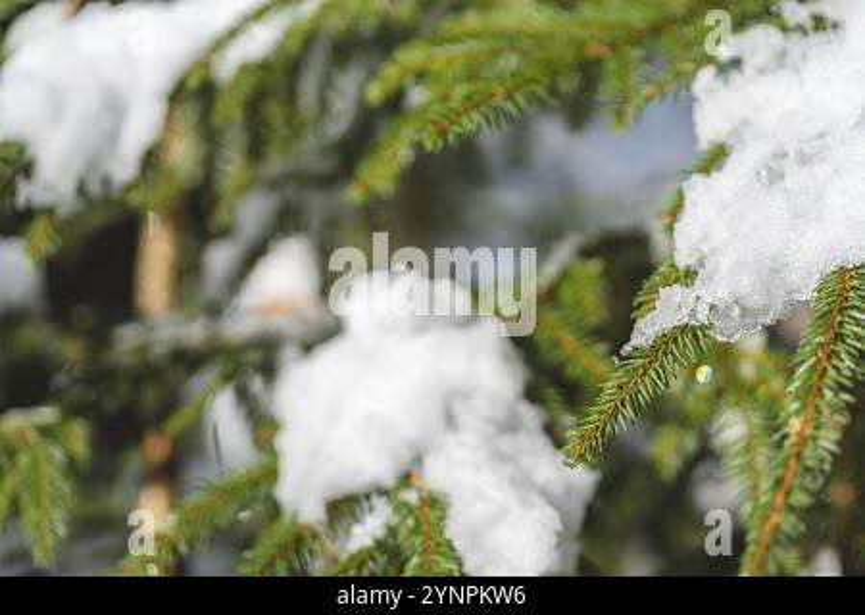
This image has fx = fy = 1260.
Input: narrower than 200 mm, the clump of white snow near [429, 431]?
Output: Yes.
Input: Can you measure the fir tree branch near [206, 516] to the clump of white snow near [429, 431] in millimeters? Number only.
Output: 114
